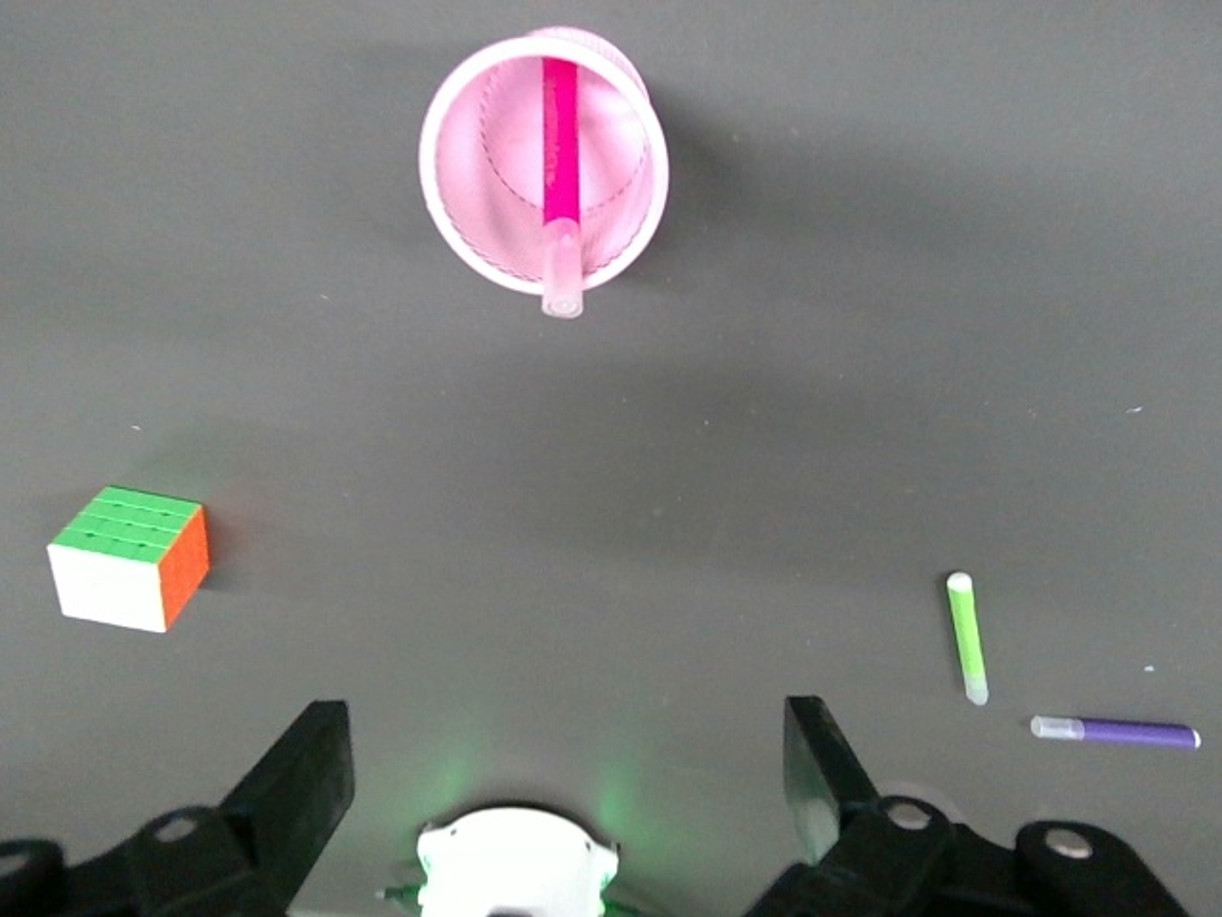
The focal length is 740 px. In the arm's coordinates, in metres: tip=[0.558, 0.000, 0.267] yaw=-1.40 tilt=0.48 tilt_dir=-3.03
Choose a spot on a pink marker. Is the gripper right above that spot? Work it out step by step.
Pink marker: at (562, 163)
Going straight down, the gripper lands at: (611, 305)
Error right in the image ≈ -0.015 m
Error up in the image ≈ 0.086 m
Image right, in the arm's axes = (cos(yaw), sin(yaw)) = (cos(-1.40), sin(-1.40)) = (0.170, -0.985)
Image up, in the arm's axes = (-sin(yaw), cos(yaw)) = (0.985, 0.170)
Move = error right * image right + error up * image up = -0.015 * (0.170, -0.985) + 0.086 * (0.985, 0.170) = (0.082, 0.029) m
Target = tip + move = (0.558, 0.000) + (0.082, 0.029) = (0.640, 0.029) m
Distance to move = sqrt(0.082^2 + 0.029^2) = 0.087 m
Lined up (within 0.02 m)? 0.087 >= 0.02, so no
